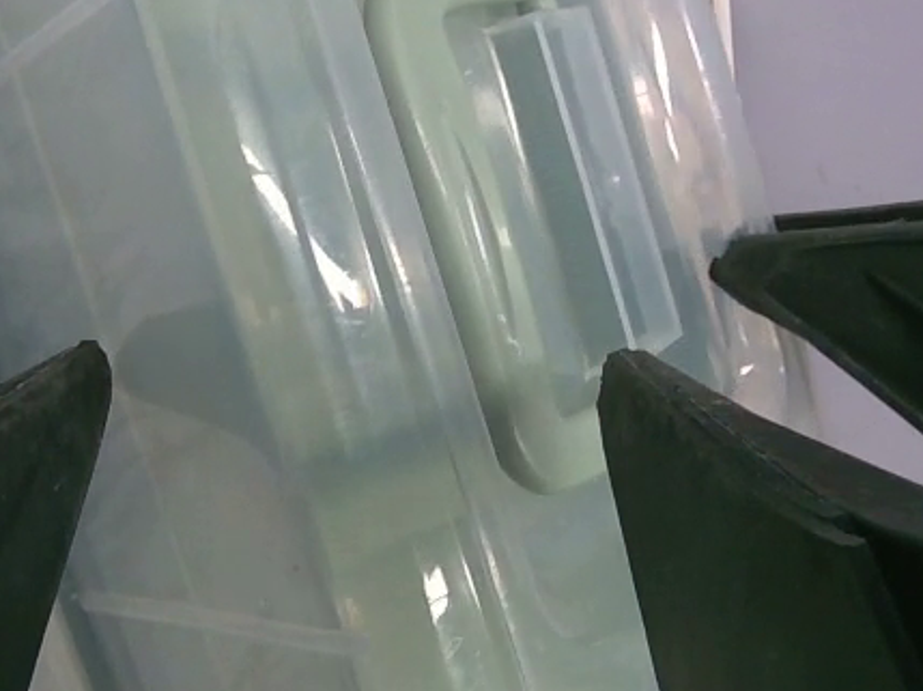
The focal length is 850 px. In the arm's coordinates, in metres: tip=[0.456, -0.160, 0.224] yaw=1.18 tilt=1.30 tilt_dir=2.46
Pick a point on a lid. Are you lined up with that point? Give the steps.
Lid: at (239, 276)
Where the gripper would land if it went straight down: (356, 370)
Gap right in the image ≈ -0.026 m
Gap up in the image ≈ 0.012 m
Image right, in the arm's axes = (cos(yaw), sin(yaw)) = (cos(1.18), sin(1.18)) = (0.381, 0.925)
Image up, in the arm's axes = (-sin(yaw), cos(yaw)) = (-0.925, 0.381)
Move = gap right · image right + gap up · image up = -0.026 · (0.381, 0.925) + 0.012 · (-0.925, 0.381) = (-0.021, -0.019) m
Goal = tip + move = (0.456, -0.160) + (-0.021, -0.019) = (0.435, -0.179) m
Length of the move = √((-0.021)² + (-0.019)²) = 0.028 m
Lined up (within 0.02 m)? 0.028 ≥ 0.02, so no
